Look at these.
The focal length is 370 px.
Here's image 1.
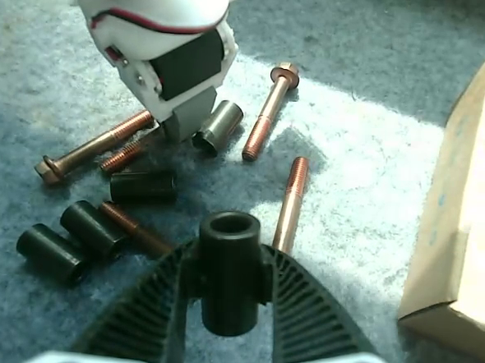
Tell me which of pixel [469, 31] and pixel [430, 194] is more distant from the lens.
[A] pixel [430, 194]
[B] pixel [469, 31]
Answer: B
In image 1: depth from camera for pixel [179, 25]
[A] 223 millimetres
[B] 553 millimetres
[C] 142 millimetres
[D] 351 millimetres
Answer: C
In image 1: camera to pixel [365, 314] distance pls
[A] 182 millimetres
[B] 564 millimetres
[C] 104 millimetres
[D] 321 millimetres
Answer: A
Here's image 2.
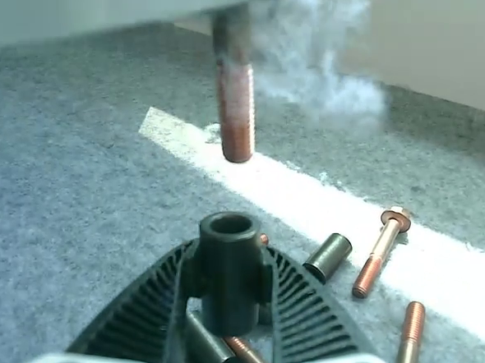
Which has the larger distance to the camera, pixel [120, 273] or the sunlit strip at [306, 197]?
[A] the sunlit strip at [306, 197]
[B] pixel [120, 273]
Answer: A
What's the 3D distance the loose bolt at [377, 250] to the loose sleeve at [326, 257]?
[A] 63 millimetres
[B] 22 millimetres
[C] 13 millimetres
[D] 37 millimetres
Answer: D
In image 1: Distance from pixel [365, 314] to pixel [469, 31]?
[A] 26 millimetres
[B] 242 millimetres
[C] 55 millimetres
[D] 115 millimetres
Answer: B
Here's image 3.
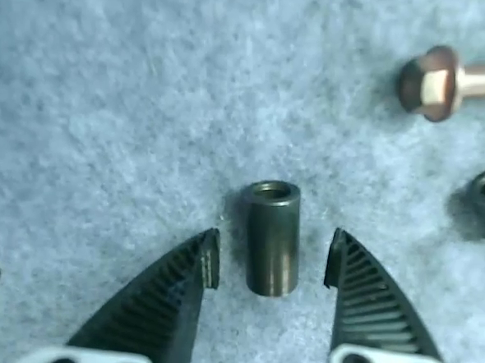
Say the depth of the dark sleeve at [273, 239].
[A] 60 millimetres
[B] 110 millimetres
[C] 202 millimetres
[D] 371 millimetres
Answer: B
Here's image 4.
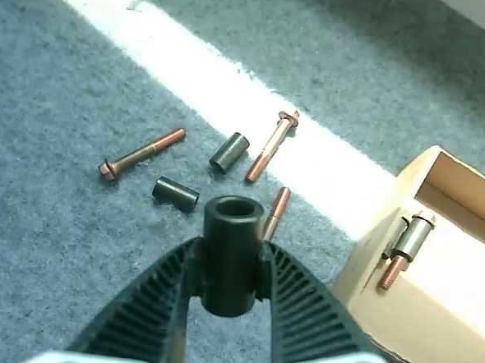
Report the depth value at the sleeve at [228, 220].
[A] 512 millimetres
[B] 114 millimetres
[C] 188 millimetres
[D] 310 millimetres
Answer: B
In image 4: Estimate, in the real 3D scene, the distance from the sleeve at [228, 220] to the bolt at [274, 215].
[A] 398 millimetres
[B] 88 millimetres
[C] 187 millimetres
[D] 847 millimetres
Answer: C
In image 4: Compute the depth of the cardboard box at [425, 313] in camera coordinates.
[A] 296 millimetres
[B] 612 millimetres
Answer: A
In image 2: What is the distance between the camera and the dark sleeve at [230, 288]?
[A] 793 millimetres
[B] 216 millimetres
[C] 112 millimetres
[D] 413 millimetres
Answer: C
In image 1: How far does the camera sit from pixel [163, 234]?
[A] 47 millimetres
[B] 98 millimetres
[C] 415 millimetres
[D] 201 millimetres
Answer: D
